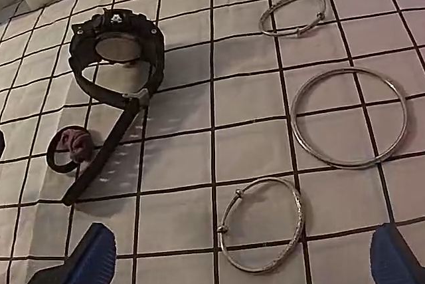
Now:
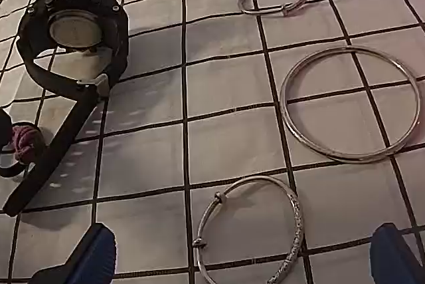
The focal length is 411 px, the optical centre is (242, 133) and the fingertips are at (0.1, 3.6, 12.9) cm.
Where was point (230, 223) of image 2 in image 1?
[248, 214]
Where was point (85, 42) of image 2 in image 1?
[127, 56]
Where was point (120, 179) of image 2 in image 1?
[159, 177]
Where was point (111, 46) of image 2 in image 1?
[149, 61]
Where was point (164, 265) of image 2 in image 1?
[194, 246]
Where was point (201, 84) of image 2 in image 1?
[226, 98]
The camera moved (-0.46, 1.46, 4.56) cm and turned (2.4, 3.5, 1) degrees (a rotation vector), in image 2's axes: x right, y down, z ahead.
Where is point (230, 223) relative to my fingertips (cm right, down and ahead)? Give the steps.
In image 1: (248, 214)
Lens distortion: small
Without the rotation = (248, 214) rotated by (-2.4, -3.5, -1) degrees = (224, 232)
Shift in y = 232 - 223 = 9 px, too small to triangulate
Estimated depth ≈ 17.1 cm
Right of the camera = (x - centre x) * depth / focal length = (230 - 242) * 17.1 / 411 = -0.5 cm
Down from the camera = (y - centre y) * depth / focal length = (223 - 133) * 17.1 / 411 = 3.7 cm
From the fingertips = (right, down, depth) - fingertips = (-0.5, 3.7, 17.1) - (0.1, 3.6, 12.9) = (-0.6, 0.1, 4.2) cm
If I closed now, would that point be between the fingertips? no
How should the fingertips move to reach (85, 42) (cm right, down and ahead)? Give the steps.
In image 1: (127, 56)
Lens distortion: too large to triangulate
Estimated depth ≈ 23.9 cm
Right of the camera ≈ -9.8 cm
Down from the camera ≈ -5.7 cm
From the fingertips = (right, down, depth) - fingertips = (-9.8, -5.7, 23.9) - (0.1, 3.6, 12.9) = (-9.9, -9.3, 11.0) cm
If I closed now, would that point be between the fingertips? no
